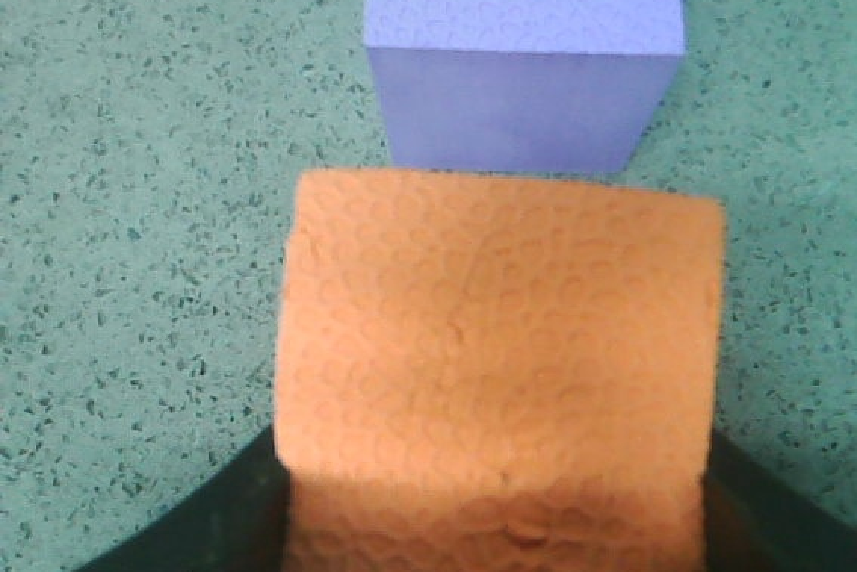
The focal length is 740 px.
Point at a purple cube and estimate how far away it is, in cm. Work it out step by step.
Pixel: (519, 59)
Edge pixels: (371, 62), (677, 62)
Apparent span = 677 − 371 = 306 px
Real span ≈ 5.9 cm
Depth = focal length × real span / apparent span = 740 × 5.9 / 306 = 14.3 cm
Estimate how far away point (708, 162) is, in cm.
20.0
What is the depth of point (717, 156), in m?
0.20
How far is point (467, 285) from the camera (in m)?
0.10
